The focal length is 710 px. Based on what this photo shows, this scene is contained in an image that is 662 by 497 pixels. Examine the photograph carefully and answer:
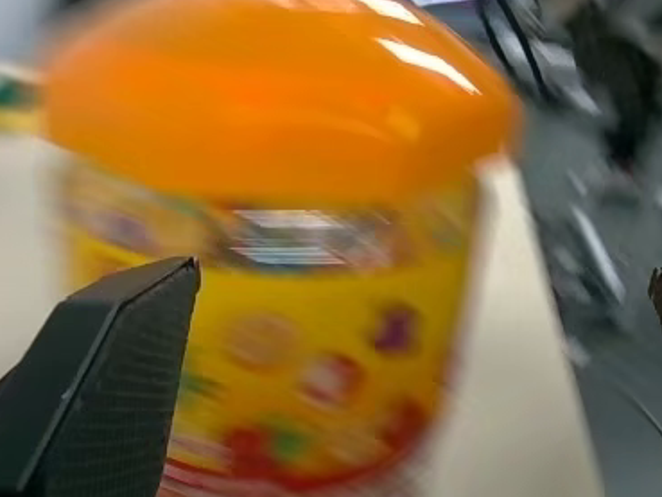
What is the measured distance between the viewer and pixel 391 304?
18.2 centimetres

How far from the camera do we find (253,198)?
6.55 inches

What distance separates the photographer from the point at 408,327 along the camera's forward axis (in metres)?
0.188

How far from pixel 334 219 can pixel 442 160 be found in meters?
0.029

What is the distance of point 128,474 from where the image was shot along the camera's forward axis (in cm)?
7.6

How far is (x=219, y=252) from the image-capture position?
0.174 metres

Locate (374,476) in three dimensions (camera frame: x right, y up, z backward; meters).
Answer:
(0.013, -0.069, -0.214)

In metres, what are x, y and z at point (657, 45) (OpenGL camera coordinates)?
(0.210, 0.131, -0.440)

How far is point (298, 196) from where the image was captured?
166mm

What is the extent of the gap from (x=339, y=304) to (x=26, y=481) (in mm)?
124

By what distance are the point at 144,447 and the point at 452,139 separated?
0.373 feet

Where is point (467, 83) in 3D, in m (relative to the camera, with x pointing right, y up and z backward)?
(0.035, 0.043, -0.180)

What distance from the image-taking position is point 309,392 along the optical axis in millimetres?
191

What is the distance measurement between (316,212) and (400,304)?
0.034 metres

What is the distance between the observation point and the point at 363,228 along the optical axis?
6.80 inches

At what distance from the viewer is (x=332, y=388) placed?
191mm

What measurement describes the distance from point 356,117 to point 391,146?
11mm
